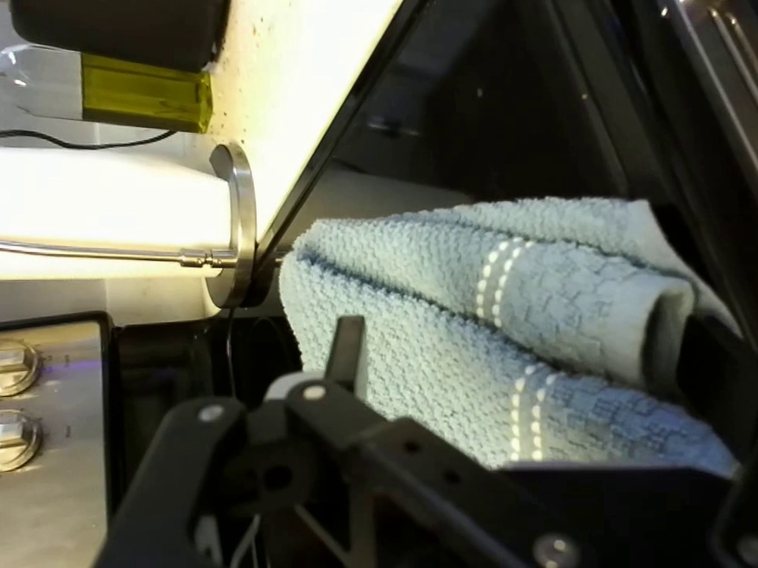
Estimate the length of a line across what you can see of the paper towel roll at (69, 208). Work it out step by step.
True size ≈ 11.7 cm
Edges: (69, 150), (69, 278)
Size in the image = 278 - 150 = 128 px
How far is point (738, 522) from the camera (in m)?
0.074
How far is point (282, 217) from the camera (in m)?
0.477
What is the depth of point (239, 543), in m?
0.104
